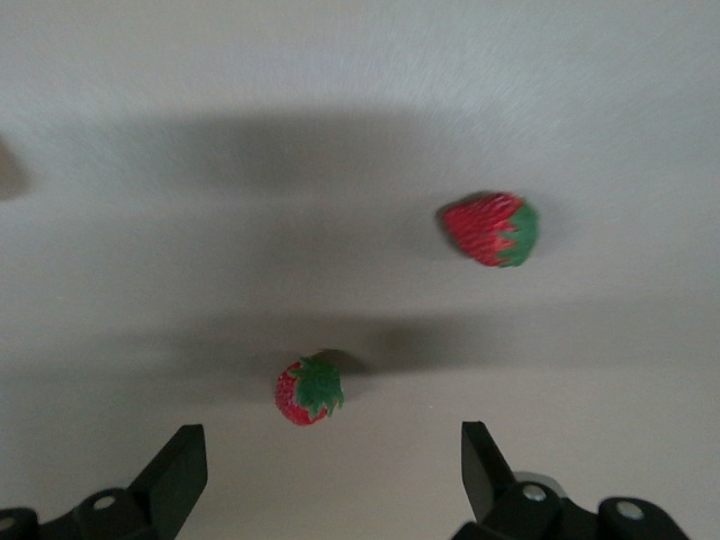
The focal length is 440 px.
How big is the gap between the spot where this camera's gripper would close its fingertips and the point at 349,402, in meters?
0.071

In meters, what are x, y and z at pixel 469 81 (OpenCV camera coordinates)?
(0.045, -0.080, 0.182)

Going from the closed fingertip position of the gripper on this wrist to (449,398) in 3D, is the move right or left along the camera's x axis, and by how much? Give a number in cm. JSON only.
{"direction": "right", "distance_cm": 5.7}

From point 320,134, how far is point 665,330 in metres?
0.192

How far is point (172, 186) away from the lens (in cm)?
20.0

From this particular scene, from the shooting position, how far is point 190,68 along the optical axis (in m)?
0.184

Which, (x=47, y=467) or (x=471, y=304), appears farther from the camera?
(x=47, y=467)

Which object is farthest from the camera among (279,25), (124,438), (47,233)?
(124,438)

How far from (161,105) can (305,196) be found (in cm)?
7.3

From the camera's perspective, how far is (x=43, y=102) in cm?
19.0

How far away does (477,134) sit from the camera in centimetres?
18.8

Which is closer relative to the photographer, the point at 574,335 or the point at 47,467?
the point at 574,335

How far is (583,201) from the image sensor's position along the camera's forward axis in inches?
7.72

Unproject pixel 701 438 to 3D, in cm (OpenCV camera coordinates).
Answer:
(18.3, 9.0, 23.3)

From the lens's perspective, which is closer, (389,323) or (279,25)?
(279,25)

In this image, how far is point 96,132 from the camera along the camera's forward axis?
7.62 inches

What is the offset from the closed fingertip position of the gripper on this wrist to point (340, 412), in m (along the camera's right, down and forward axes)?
(-0.001, 0.017, 0.072)

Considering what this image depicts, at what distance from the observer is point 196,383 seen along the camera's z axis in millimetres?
234

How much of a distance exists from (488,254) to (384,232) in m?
0.049

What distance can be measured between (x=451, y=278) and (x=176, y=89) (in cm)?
15.0

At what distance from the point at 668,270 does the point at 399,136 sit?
0.142 meters

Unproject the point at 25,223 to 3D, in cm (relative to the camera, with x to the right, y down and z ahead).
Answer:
(-16.3, -2.3, 20.8)

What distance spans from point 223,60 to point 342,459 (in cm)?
21.1

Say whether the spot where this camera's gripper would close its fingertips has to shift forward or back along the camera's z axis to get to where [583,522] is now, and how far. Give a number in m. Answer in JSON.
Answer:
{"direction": "back", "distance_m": 0.064}

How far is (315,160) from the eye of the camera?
194mm

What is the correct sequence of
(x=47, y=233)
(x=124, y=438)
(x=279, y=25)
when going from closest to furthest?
1. (x=279, y=25)
2. (x=47, y=233)
3. (x=124, y=438)

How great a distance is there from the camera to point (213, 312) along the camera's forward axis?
8.67 inches
